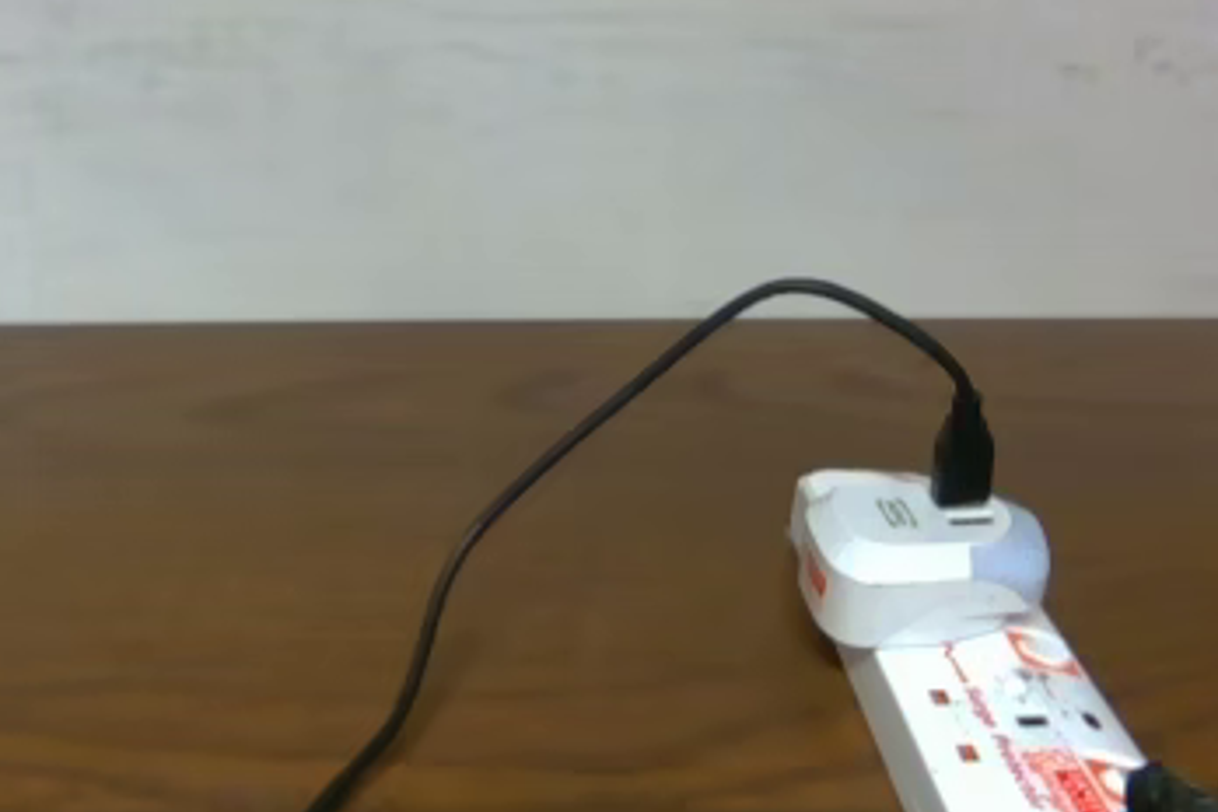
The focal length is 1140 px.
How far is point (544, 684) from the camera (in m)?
0.363
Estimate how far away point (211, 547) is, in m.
0.432
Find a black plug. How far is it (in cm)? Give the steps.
Location: (964, 435)
Edge pixels: (962, 393), (962, 505)
Apparent size = 505 - 393 = 112 px
Actual size ≈ 3.3 cm
Depth = focal length * actual size / apparent size = 1140 * 3.3 / 112 = 33.6 cm
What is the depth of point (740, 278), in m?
0.600
